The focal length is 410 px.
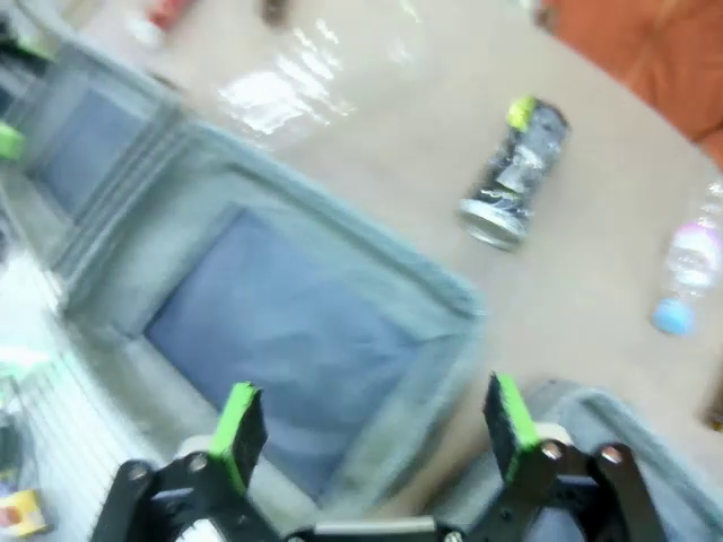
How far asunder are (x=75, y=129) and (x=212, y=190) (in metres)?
0.300

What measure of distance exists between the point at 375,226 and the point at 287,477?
0.736ft

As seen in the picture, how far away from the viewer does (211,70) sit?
0.428 metres

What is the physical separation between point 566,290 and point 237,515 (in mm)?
322

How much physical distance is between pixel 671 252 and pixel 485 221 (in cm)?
20.3

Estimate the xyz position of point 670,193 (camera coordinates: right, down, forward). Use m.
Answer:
(0.312, -0.087, 0.326)

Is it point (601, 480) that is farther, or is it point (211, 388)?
point (211, 388)

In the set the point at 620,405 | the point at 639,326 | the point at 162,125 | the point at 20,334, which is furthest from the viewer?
the point at 20,334

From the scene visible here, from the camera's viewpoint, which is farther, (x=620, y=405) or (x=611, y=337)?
(x=611, y=337)

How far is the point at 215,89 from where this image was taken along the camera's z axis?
1.380 ft

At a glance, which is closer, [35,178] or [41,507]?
[41,507]

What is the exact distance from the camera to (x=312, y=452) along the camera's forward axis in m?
0.327

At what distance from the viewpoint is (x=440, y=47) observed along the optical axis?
392 millimetres

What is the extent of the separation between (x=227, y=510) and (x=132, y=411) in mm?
230

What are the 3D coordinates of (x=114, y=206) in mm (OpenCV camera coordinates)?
(-210, -62, 301)

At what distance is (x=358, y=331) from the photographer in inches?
13.46

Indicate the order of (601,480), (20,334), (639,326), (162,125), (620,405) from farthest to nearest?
(20,334), (162,125), (639,326), (620,405), (601,480)

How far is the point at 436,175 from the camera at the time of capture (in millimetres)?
363

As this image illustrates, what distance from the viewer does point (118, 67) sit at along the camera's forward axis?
388mm

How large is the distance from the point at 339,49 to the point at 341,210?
24.7 cm

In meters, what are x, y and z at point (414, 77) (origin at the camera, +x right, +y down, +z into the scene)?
(0.054, -0.209, 0.387)

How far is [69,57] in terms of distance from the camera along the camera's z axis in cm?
40.8

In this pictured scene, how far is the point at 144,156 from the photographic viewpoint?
339 mm
